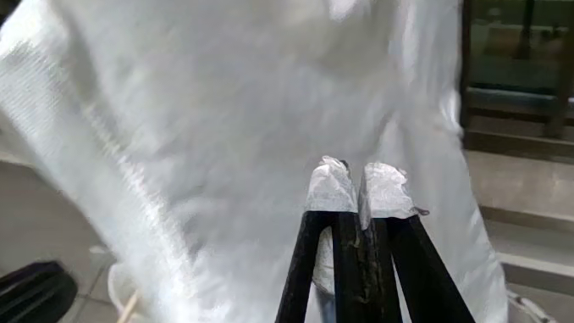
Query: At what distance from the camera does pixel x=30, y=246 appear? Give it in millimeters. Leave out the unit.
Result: 1359
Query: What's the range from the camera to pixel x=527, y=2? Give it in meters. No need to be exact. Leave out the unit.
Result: 0.65
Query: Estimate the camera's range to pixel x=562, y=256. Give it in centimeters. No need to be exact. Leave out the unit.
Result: 86
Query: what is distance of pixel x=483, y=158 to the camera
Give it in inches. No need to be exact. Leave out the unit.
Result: 32
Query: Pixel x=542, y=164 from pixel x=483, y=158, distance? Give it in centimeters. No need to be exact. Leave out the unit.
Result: 8
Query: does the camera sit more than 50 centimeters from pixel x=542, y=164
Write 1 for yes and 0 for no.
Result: 1
